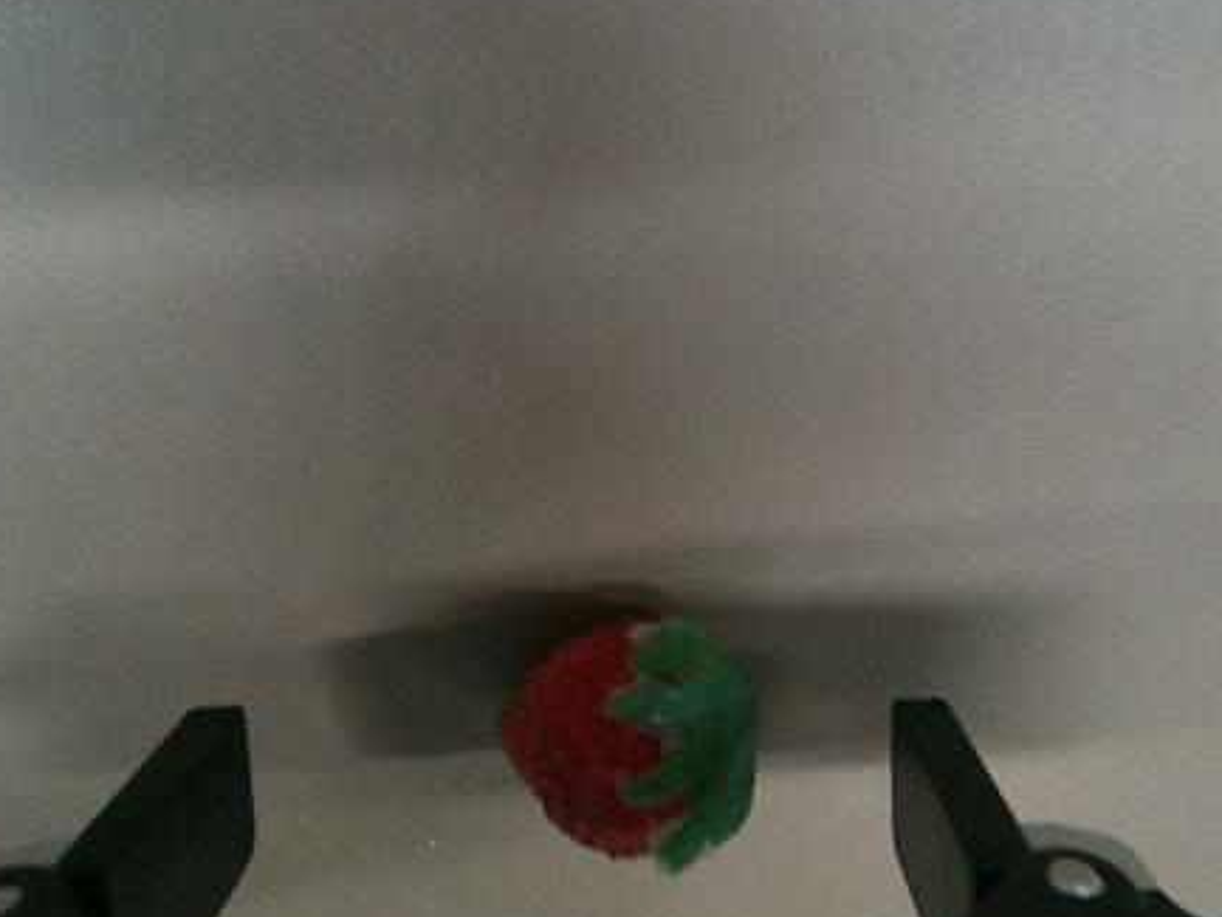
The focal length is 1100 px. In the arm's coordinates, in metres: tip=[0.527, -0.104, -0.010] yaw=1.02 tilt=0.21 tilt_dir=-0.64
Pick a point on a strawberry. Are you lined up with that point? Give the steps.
Strawberry: pixel (613, 740)
Where the gripper would land: (573, 723)
Offset right in the image ≈ 0.007 m
Offset up in the image ≈ 0.011 m
Image right, in the arm's axes = (cos(yaw), sin(yaw)) = (cos(1.02), sin(1.02)) = (0.523, 0.852)
Image up, in the arm's axes = (-sin(yaw), cos(yaw)) = (-0.852, 0.523)
Move = offset right × image right + offset up × image up = 0.007 × (0.523, 0.852) + 0.011 × (-0.852, 0.523) = (-0.006, 0.012) m
New position = tip + move = (0.527, -0.104) + (-0.006, 0.012) = (0.521, -0.092) m
Distance to move = √((-0.006)² + 0.012²) = 0.013 m
Lined up (within 0.02 m)? 0.013 < 0.02, so yes
